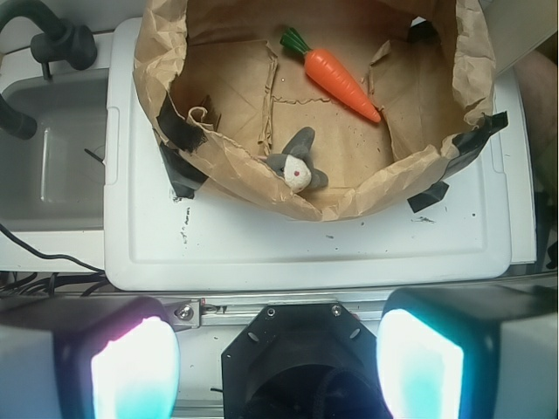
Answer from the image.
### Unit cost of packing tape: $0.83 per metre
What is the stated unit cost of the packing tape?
$0.83 per metre

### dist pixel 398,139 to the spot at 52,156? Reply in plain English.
A straight line from pixel 398,139 to the spot at 52,156 would be 446 millimeters long.

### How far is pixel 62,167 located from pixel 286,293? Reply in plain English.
Going straight from pixel 62,167 to pixel 286,293 covers 349 millimeters.

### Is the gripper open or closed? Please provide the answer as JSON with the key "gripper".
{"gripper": "open"}

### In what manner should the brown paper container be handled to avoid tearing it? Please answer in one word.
Gently

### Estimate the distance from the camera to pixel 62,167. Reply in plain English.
Looking through the camera, pixel 62,167 is about 386 millimeters away.

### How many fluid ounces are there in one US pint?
16 US fluid ounces

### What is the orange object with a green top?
A toy carrot

